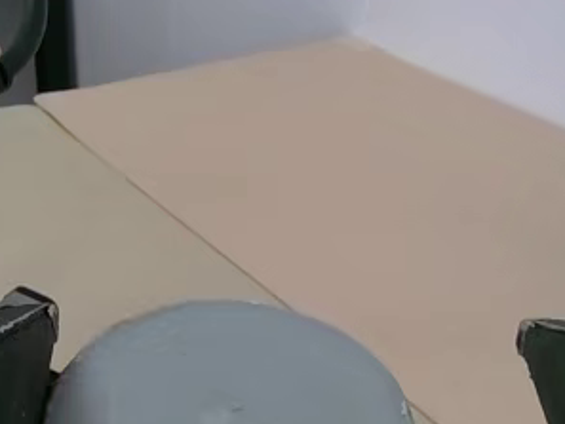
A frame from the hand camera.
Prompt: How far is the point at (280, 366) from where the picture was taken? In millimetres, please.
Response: 96 millimetres

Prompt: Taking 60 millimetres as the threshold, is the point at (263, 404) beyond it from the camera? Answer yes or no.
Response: yes

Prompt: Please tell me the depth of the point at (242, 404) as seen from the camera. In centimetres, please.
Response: 9.2 centimetres

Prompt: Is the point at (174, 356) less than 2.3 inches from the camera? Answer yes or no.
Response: no

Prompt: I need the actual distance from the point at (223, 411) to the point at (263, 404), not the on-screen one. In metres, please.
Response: 0.005 metres

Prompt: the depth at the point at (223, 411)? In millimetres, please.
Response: 91 millimetres

